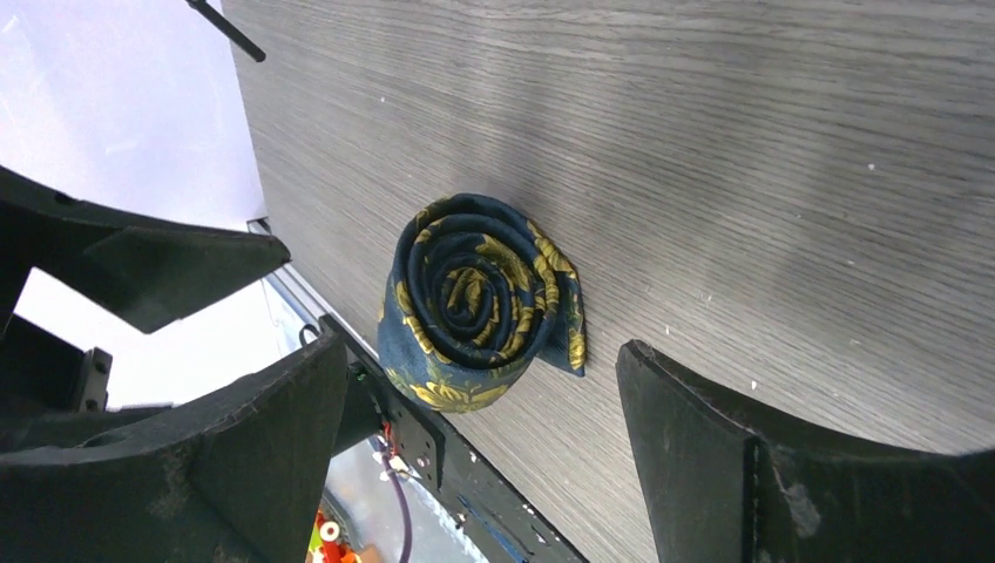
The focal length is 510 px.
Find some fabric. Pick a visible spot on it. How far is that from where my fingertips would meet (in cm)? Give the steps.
Where the fingertips would meet: pixel (481, 349), depth ≈ 14.9 cm
Fabric: pixel (481, 311), depth ≈ 21.6 cm
Forward = object depth - fingertip depth = 21.6 - 14.9 = 6.7 cm
Right of the fingertips ≈ -0.1 cm
Down from the fingertips ≈ -0.8 cm
Total distance = √(forward² + right² + down²) = √(6.7² + (-0.1)² + (-0.8)²) = 6.7 cm
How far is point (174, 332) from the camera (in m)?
0.631
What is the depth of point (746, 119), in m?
0.144
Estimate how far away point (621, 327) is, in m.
0.209
